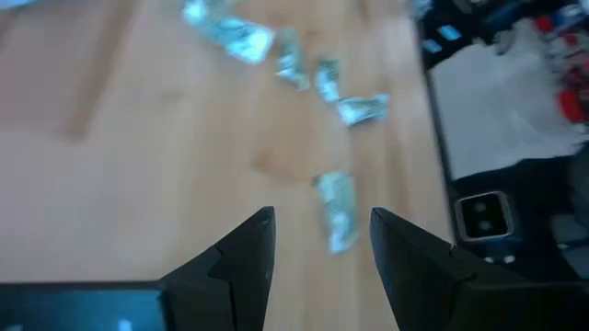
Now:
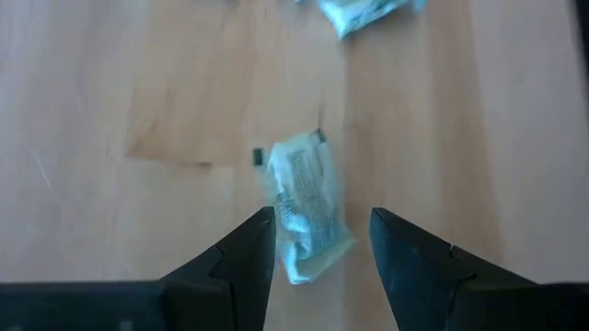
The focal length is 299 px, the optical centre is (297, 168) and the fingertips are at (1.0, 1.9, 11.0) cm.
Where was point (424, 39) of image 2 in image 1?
[381, 133]
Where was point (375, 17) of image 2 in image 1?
[364, 118]
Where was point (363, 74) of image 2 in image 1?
[357, 146]
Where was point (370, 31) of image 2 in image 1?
[359, 125]
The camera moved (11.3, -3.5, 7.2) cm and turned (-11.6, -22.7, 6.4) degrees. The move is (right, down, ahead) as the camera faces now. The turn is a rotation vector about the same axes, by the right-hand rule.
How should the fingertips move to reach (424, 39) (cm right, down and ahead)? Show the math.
Match in image 1: (381, 133)
Lens distortion: small
Without the rotation = (381, 133) rotated by (11.6, 22.7, -6.4) degrees = (534, 32)
Disparity in x = 534 − 424 = 110 px
Pixels from centre = 534 − 297 = 237 px
Depth = (focal length × move right − pixels from centre × move ahead) / disparity = (299 × 11.3 − 237 × 7.2) / 110 = (3378.7 − 1706.4) / 110 = 1672.3 / 110 = 15.2 cm
Right of the camera ≈ 6.6 cm
Down from the camera ≈ -6.7 cm
Offset = (right, down, depth) − fingertips = (6.6, -6.7, 15.2) − (1.0, 1.9, 11.0) = (5.6, -8.6, 4.2) cm
Is that point where the fingertips would close? no
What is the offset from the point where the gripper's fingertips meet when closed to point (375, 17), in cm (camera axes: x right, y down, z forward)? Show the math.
Match in image 1: (364, 118)
Lens distortion: small
Without the rotation = (364, 118) rotated by (11.6, 22.7, -6.4) degrees = (507, 18)
Disparity in x = 507 − 375 = 132 px
Pixels from centre = 507 − 297 = 210 px
Depth = (focal length × move right − pixels from centre × move ahead) / disparity = (299 × 11.3 − 210 × 7.2) / 132 = (3378.7 − 1512) / 132 = 1866.7 / 132 = 14.1 cm
Right of the camera = (x − centre x) × depth / focal length = (375 − 297) × 14.1 / 299 = 3.7 cm
Down from the camera = (y − centre y) × depth / focal length = (17 − 168) × 14.1 / 299 = -7.1 cm
Offset = (right, down, depth) − fingertips = (3.7, -7.1, 14.1) − (1.0, 1.9, 11.0) = (2.7, -9.0, 3.1) cm
Is that point where the fingertips would close? no
